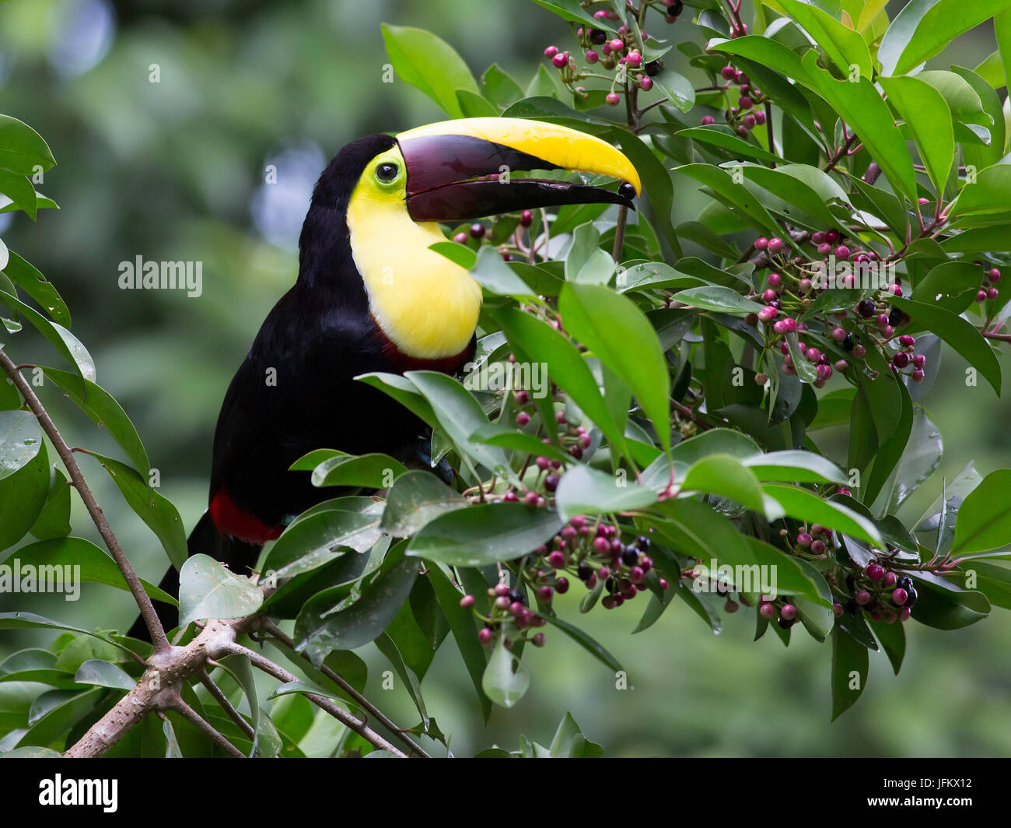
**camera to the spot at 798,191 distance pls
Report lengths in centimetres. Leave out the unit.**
100.6

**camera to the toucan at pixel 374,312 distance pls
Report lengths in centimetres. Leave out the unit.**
121.9

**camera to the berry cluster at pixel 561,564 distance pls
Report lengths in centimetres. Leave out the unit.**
89.7

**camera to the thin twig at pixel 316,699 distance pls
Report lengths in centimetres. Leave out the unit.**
104.0

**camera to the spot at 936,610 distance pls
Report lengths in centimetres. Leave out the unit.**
104.5

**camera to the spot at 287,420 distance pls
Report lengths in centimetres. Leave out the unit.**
127.7

